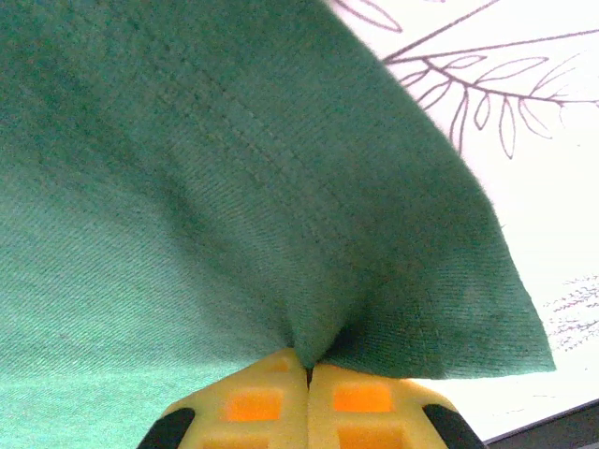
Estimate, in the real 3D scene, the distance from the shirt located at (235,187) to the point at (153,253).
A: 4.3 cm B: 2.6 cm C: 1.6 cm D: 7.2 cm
B
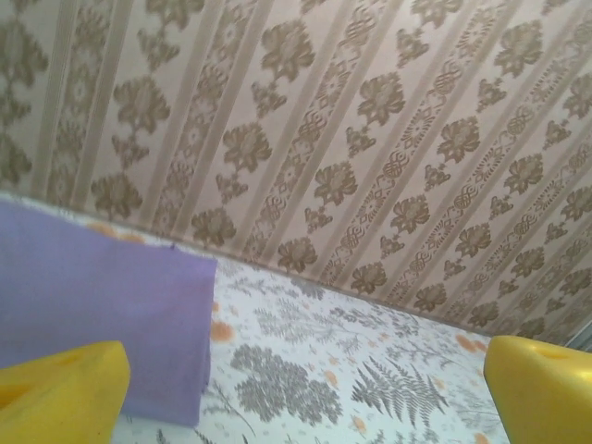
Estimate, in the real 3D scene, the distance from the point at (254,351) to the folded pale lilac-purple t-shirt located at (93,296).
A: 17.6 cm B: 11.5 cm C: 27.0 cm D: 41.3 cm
A
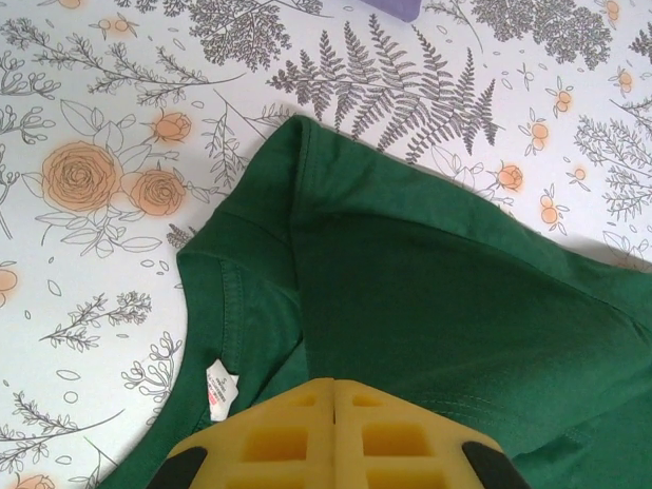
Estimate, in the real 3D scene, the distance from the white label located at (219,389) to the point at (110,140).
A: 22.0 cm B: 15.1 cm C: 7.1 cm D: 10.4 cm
B
